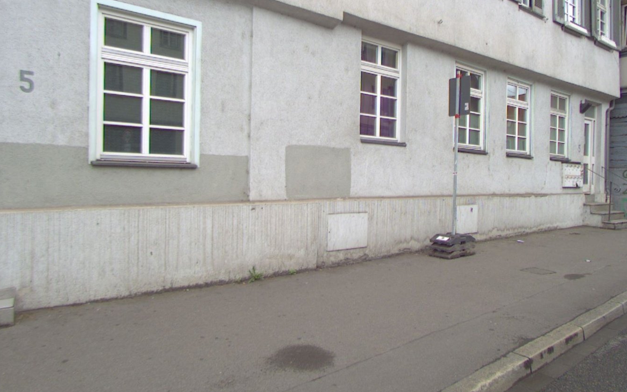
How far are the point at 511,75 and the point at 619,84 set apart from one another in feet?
17.5

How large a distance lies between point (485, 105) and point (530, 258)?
341cm

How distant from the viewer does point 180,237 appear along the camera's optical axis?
5348 millimetres

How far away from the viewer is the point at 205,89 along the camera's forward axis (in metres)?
5.64

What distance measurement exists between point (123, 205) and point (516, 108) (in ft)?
29.0

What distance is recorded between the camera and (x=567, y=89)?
11712 mm

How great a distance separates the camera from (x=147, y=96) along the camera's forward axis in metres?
5.32

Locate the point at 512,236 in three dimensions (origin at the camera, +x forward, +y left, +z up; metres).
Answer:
(9.91, -4.26, -0.83)

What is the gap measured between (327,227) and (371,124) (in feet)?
7.08

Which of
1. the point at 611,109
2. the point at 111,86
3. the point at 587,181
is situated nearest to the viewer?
the point at 111,86

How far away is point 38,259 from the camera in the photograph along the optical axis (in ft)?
14.8

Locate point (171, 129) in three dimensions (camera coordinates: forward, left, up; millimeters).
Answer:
(5523, 1674, 758)

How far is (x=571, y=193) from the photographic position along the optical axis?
11.8 meters

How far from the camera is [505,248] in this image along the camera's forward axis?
850 cm

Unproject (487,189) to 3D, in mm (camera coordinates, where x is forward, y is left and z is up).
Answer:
(9580, -3601, 137)

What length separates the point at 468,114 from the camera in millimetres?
9256

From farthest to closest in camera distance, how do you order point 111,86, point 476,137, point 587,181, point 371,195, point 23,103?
point 587,181 → point 476,137 → point 371,195 → point 111,86 → point 23,103

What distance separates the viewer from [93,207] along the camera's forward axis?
4807mm

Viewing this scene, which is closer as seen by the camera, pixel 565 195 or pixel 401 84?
pixel 401 84

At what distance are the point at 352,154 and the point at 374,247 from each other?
1449mm

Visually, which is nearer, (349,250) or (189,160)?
(189,160)

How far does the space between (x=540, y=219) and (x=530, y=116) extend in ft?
7.68

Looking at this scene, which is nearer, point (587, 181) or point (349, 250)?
point (349, 250)
